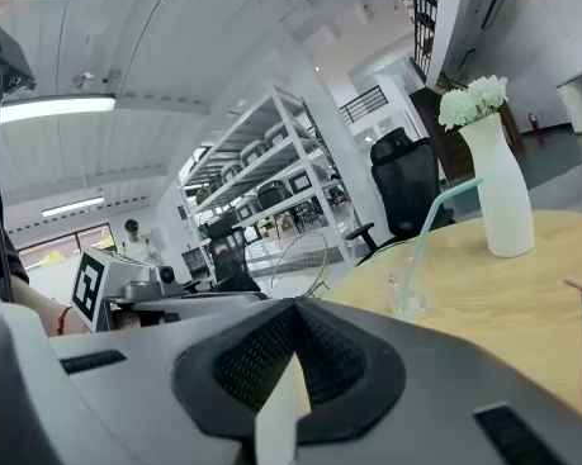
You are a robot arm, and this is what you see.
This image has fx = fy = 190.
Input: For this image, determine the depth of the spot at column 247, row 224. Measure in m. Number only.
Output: 1.95
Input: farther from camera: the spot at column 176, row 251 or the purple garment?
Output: can't see any purple garment
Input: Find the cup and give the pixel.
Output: column 407, row 295
